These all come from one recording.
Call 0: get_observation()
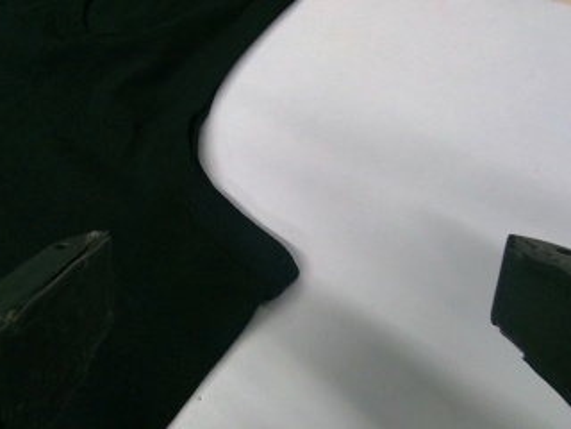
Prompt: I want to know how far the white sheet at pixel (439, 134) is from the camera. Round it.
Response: 7in.

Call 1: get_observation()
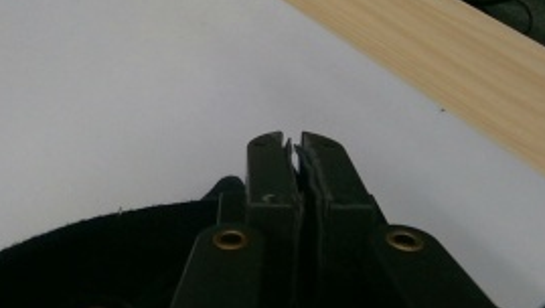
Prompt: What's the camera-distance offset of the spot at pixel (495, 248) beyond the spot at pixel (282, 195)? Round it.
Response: 5in.

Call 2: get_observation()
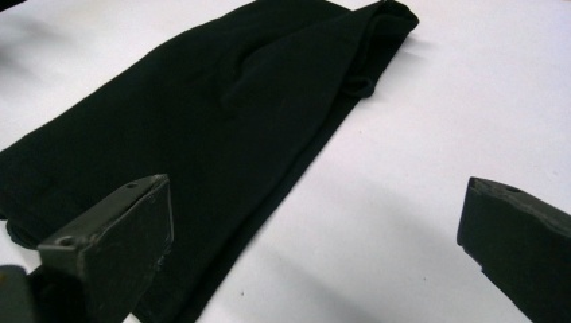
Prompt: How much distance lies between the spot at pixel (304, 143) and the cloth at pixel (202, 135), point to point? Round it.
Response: 3in.

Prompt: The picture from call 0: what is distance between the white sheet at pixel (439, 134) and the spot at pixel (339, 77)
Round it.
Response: 2in.

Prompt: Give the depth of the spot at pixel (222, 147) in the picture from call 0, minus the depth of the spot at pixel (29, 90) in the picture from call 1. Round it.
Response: -3in.

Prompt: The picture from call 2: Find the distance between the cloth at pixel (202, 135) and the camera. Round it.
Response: 9in.

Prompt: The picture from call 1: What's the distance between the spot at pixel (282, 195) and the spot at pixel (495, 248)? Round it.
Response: 7in.

